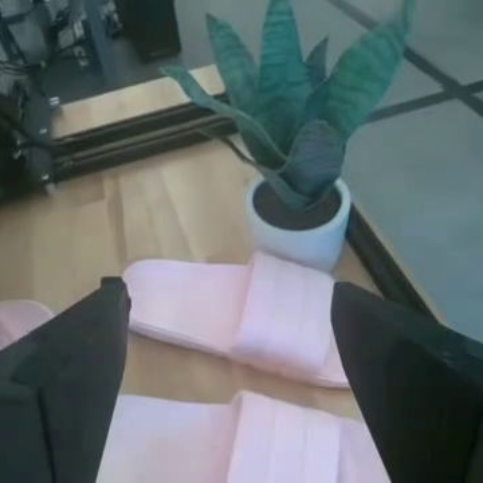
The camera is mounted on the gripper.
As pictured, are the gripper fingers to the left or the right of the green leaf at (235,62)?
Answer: Left
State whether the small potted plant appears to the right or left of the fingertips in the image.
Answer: Right
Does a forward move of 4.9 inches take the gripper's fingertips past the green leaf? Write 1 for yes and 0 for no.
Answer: 0
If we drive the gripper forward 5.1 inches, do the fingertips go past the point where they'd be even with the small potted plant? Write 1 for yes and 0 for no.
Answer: 0
